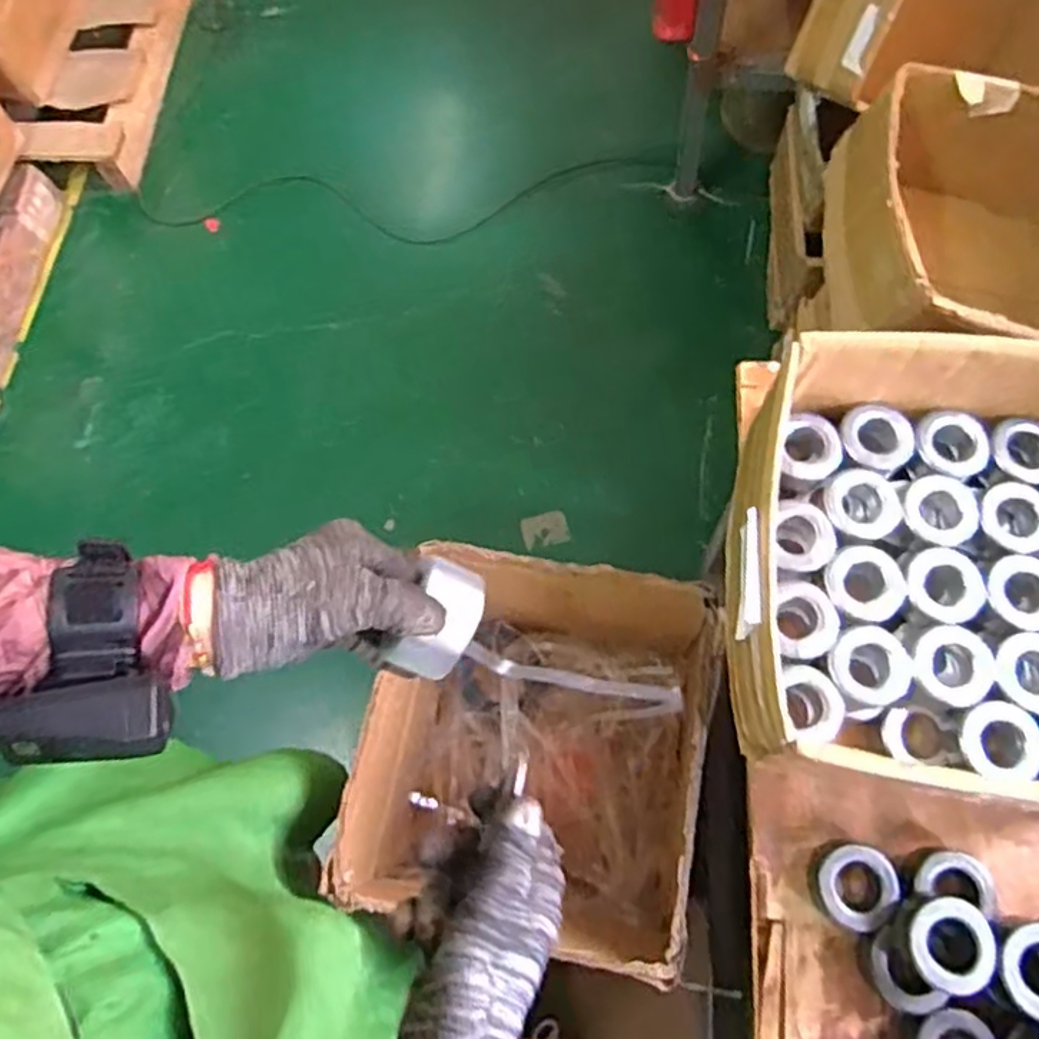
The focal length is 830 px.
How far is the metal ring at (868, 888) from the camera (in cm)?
64.8
